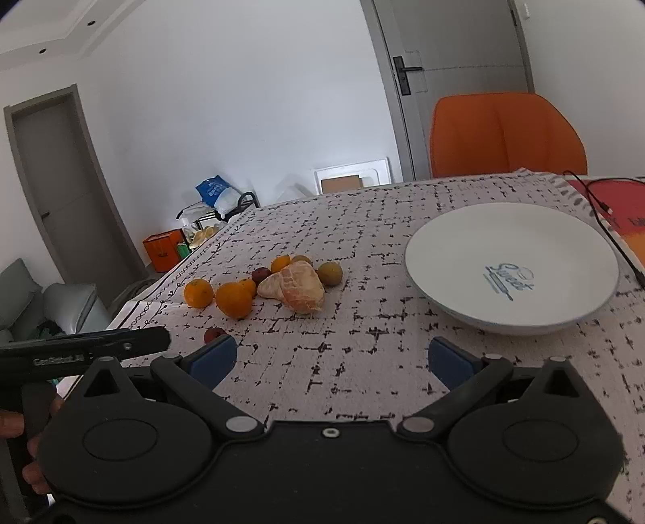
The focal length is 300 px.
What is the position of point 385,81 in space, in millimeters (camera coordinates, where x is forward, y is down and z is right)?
(1436, -1033, 304)

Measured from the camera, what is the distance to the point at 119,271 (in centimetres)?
229.9

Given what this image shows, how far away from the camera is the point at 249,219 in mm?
610

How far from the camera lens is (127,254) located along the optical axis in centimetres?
235.8

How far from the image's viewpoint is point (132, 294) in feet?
7.411

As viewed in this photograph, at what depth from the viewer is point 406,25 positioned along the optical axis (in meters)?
1.219

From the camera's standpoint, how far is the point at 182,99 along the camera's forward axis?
5.625 feet

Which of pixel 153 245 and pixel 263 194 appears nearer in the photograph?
pixel 263 194

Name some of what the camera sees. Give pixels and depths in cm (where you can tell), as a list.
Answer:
- red fruit (214,335)
- plate (512,262): 26.6 cm

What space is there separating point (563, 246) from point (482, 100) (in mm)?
658

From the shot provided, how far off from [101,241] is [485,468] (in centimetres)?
294.7

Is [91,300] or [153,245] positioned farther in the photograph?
[153,245]

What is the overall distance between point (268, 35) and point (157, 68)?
93.9cm

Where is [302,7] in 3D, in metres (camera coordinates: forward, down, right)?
(1.267, -1.509, -0.165)

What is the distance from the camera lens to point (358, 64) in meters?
1.418

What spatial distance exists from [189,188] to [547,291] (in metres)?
2.382

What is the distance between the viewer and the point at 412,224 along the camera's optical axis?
1.275 feet

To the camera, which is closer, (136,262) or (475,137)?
(475,137)
